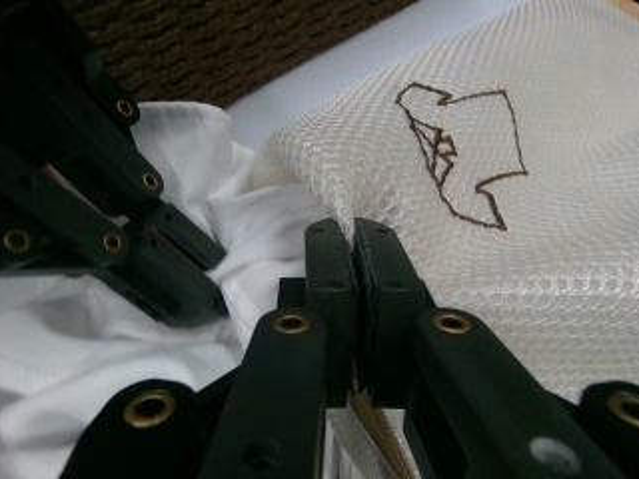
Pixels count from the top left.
Query: i need the depth for point (434, 342)
Result: 68 millimeters from the camera.
Query: Point (14, 128) is how far from the camera?
Result: 122 millimeters or so.
Query: Please tell me the depth of point (286, 300) as seen from the camera.
Result: Its depth is about 91 millimeters.
Query: What distance separates point (166, 222) from the camera?
Result: 144 millimeters from the camera.
Query: Point (114, 126) and point (482, 302): which is further from the camera?
Result: Point (482, 302) is more distant.
